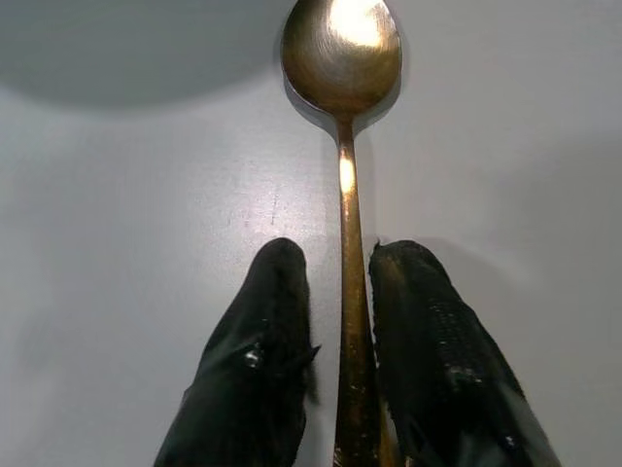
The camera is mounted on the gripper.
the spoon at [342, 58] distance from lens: 4.6 in
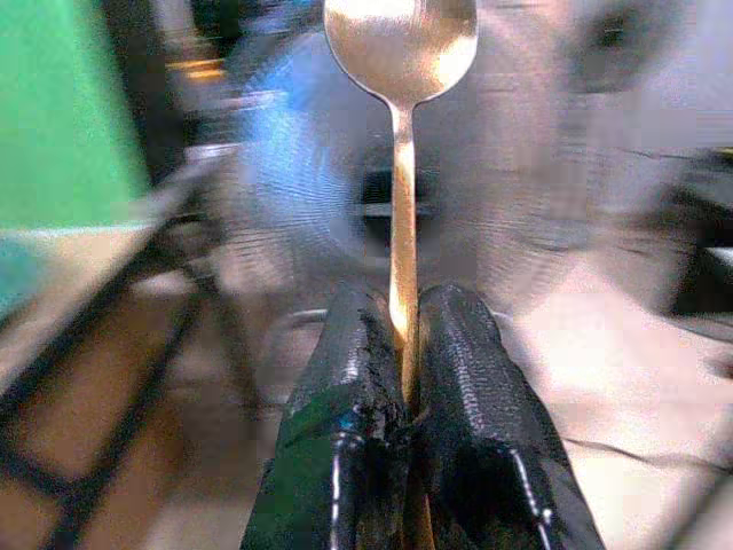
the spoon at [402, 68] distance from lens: 4.7 in
